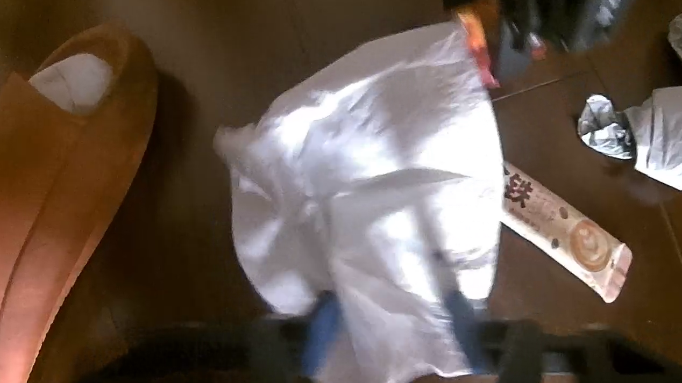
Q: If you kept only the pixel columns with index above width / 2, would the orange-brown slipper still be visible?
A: No
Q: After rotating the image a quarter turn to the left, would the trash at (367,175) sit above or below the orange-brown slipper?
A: Above
